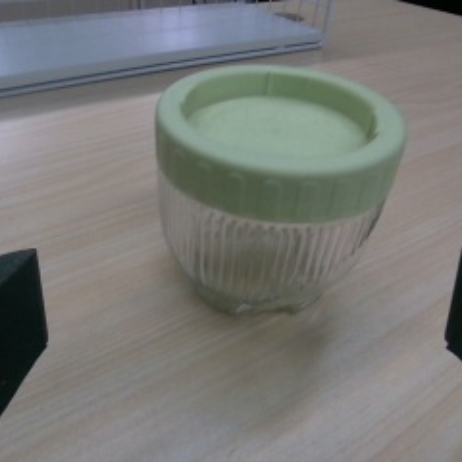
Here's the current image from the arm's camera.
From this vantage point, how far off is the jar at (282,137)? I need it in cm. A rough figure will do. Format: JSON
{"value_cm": 14}
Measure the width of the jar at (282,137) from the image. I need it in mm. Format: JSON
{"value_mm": 69}
